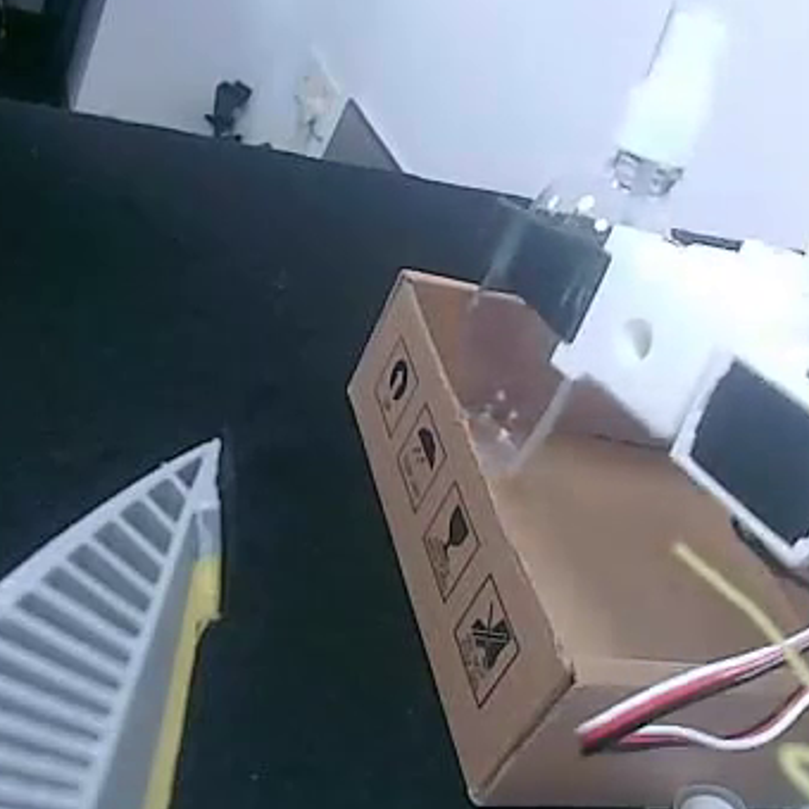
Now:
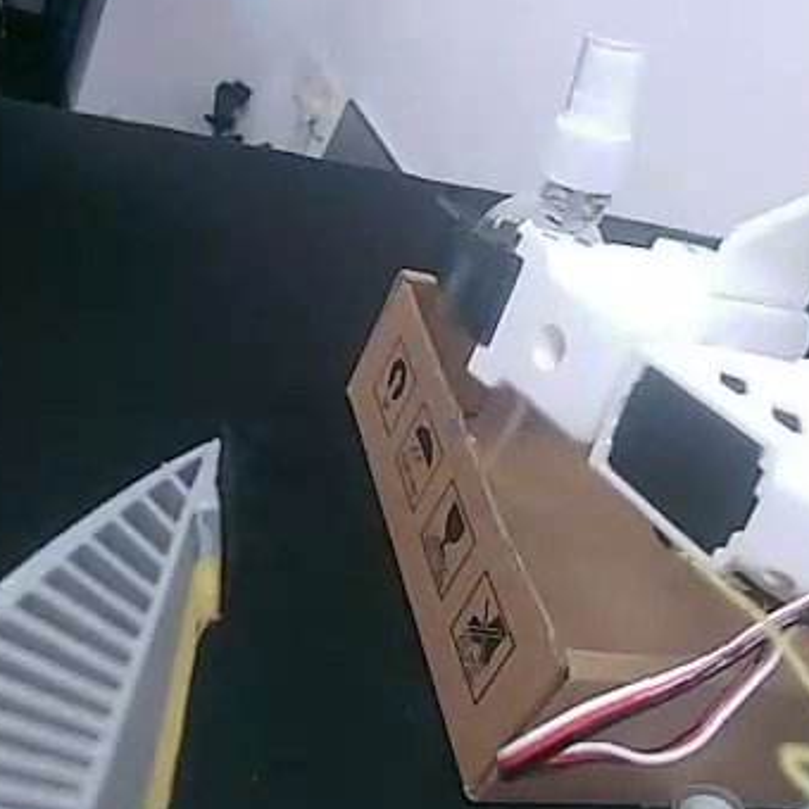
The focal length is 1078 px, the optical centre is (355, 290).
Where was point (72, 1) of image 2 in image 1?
[72, 1]
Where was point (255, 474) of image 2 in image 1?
[254, 474]
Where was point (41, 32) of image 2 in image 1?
[41, 31]
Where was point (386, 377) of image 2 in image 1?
[387, 377]
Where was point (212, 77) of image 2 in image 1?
[212, 77]
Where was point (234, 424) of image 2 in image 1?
[233, 424]
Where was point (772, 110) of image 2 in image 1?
[772, 110]
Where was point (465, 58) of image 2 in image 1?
[465, 58]
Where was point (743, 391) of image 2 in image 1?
moved
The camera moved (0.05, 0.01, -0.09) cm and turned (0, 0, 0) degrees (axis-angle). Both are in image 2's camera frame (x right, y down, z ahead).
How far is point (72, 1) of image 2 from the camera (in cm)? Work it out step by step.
Match in image 1: (72, 1)
Lens distortion: small
With the camera's turn undone = (72, 1) rotated by (0, 0, 0) degrees = (72, 1)
Disparity in x = 72 - 72 = 0 px, too small to triangulate
Depth: about 180.0 cm
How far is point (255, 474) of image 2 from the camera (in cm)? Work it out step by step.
Match in image 1: (254, 474)
Lens distortion: small
With the camera's turn undone = (254, 474) rotated by (0, 0, 0) degrees = (254, 474)
Disparity in x = 254 - 255 = -1 px, too small to triangulate
Depth: about 33.9 cm
